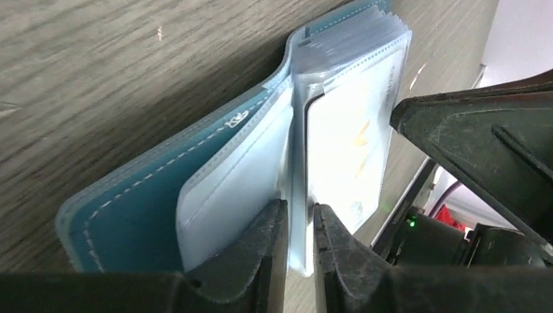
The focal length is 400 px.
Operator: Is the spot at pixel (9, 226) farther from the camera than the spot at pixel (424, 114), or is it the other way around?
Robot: spot at pixel (424, 114)
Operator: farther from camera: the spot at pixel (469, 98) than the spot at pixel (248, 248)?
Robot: Yes.
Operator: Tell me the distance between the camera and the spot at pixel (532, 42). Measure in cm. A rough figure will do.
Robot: 50
